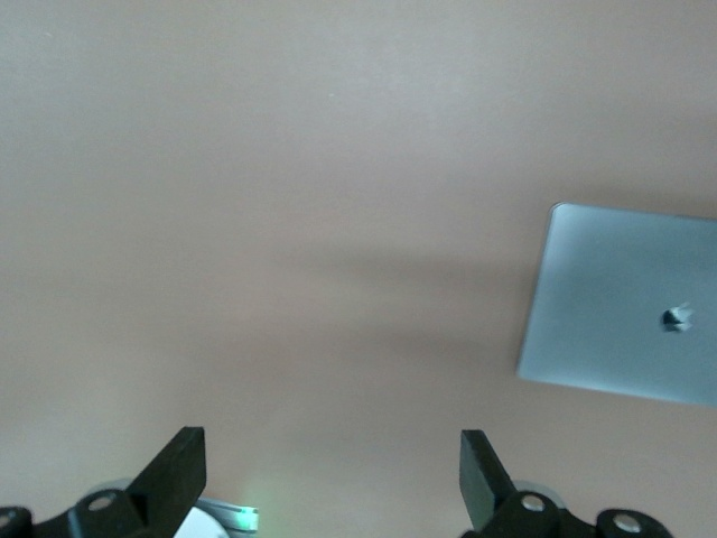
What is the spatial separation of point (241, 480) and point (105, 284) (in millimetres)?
327

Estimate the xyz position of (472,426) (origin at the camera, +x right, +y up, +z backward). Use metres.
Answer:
(0.139, -0.193, -0.546)

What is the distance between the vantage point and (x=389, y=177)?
479 mm

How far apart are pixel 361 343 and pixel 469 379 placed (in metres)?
0.140

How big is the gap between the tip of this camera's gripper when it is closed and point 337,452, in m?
0.453

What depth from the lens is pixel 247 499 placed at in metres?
0.622

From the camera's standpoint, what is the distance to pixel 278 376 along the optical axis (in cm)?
56.2

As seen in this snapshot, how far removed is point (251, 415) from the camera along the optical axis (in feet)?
1.911

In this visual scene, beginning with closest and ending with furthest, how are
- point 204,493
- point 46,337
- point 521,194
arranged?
1. point 521,194
2. point 46,337
3. point 204,493

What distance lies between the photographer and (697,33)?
0.409 m

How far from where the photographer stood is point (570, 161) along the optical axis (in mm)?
452

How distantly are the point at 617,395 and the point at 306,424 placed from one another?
15.22 inches

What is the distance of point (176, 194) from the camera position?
1.685ft

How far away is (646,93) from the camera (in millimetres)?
427

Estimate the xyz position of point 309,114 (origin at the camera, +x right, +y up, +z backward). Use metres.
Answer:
(-0.057, 0.173, -0.471)

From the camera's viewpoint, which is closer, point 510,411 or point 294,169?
point 294,169

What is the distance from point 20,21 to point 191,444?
22.88 inches

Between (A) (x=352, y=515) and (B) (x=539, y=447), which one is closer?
(B) (x=539, y=447)

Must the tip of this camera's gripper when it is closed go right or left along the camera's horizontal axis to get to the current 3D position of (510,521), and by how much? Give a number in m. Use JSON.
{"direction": "right", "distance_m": 0.044}

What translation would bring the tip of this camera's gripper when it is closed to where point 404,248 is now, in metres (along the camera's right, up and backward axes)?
(0.059, 0.092, -0.333)

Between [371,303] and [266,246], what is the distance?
14.3 centimetres

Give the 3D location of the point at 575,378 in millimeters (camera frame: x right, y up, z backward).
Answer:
(251, -123, -509)

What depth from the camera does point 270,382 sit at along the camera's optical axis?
56.6 centimetres

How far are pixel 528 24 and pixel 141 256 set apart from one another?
506 millimetres

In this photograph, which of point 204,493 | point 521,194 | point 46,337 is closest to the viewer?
point 521,194

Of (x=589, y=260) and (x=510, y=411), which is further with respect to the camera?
(x=510, y=411)

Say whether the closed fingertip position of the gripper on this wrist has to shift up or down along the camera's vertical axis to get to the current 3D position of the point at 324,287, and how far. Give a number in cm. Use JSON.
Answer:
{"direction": "up", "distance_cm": 4.6}
